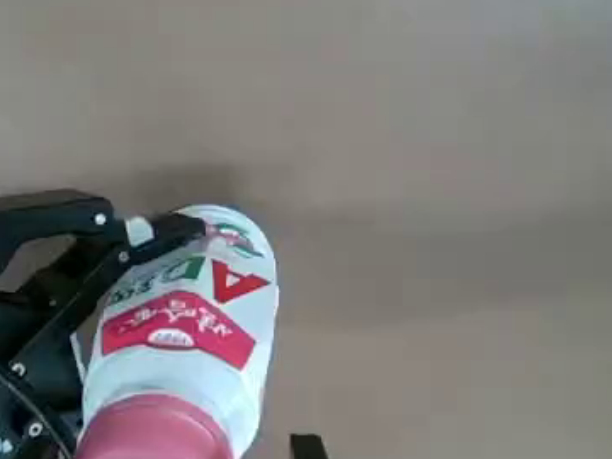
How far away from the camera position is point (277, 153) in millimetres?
326

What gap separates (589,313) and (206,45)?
0.23 meters

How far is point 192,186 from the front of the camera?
327 mm

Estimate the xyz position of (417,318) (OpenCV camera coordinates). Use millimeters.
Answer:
(56, 46, 350)

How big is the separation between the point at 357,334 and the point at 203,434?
201 mm

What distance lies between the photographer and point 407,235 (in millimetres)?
340

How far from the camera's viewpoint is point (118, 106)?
1.035 ft

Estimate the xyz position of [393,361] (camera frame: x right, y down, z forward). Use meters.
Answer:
(0.045, 0.069, 0.354)

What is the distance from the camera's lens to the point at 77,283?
23.6 centimetres

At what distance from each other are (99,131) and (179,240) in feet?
0.31

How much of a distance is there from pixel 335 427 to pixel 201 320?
0.19 meters

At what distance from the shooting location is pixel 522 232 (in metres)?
0.34

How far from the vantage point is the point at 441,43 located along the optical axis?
321mm

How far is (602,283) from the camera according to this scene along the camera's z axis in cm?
35.2

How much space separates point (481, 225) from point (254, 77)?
0.441ft

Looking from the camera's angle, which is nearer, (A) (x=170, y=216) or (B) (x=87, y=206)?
(B) (x=87, y=206)

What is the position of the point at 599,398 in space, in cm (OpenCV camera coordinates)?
(15.1, 8.8, 36.6)

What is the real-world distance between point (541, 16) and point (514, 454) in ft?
0.74

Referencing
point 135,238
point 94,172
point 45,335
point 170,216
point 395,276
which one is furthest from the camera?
point 395,276

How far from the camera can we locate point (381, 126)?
0.33m

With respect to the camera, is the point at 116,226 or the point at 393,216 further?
the point at 393,216

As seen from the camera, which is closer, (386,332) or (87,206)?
(87,206)

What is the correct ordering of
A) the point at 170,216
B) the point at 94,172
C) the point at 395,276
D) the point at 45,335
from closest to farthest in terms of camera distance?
the point at 45,335 < the point at 170,216 < the point at 94,172 < the point at 395,276
